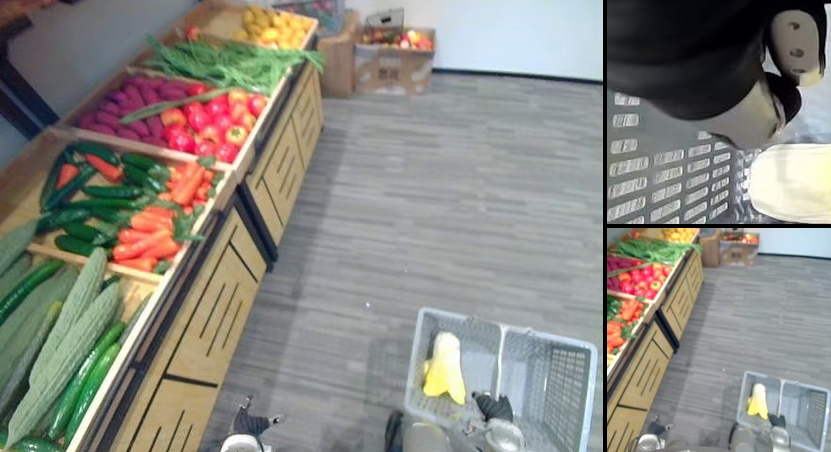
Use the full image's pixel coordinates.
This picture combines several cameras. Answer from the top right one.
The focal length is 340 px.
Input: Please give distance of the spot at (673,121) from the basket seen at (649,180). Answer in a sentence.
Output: As the crow flies, the spot at (673,121) to the basket seen at (649,180) is 5.1 centimetres.
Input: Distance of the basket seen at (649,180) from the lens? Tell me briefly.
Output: The basket seen at (649,180) sits 29.2 centimetres from the camera.
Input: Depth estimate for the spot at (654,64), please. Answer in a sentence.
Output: From the viewpoint of this photo, the spot at (654,64) is 6.8 centimetres away.
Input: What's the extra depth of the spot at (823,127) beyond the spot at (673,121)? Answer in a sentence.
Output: In this image, the spot at (823,127) is behind the spot at (673,121) by roughly 6.5 centimetres.
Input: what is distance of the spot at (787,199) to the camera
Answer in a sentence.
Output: From the viewpoint of this photo, the spot at (787,199) is 35.1 centimetres away.
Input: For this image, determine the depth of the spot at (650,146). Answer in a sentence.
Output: The distance between the camera and the spot at (650,146) comes out to 29.0 centimetres.
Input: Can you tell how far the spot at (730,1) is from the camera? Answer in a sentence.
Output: The spot at (730,1) lies at roughly 5.9 centimetres from the camera.
